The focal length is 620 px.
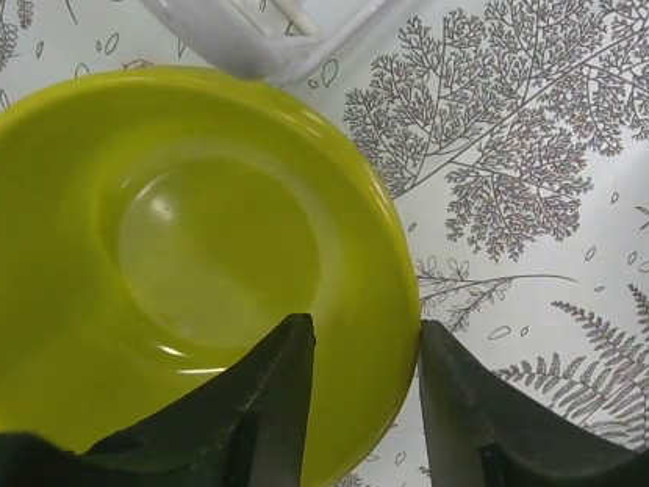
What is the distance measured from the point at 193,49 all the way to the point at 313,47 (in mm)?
37

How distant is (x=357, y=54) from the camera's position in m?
0.194

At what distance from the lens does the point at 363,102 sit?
20.0 centimetres

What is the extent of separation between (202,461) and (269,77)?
155mm

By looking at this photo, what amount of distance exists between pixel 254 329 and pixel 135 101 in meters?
0.083

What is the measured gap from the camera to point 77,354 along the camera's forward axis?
17.7 centimetres

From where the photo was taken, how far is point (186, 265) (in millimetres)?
186

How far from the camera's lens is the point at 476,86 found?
0.196m

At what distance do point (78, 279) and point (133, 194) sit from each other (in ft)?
0.094

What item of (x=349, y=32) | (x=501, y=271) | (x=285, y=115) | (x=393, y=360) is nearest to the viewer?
(x=285, y=115)

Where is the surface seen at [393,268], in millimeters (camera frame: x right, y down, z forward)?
(16, 6, 137)

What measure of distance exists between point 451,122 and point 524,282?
0.064 meters

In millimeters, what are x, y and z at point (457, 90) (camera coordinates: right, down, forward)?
(43, -49, 196)

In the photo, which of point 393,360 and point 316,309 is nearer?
point 393,360

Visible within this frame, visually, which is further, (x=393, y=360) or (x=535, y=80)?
(x=535, y=80)

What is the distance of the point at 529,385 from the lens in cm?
23.2

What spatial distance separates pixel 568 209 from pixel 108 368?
157 millimetres

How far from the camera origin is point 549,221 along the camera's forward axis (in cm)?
20.9

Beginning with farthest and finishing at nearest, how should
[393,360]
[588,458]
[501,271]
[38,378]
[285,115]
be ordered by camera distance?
[501,271]
[38,378]
[393,360]
[285,115]
[588,458]

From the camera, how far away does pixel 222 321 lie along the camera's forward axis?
0.193 meters

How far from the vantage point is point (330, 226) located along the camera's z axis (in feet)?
0.564

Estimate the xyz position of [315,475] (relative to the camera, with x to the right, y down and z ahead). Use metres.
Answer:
(-0.002, 0.059, 0.156)
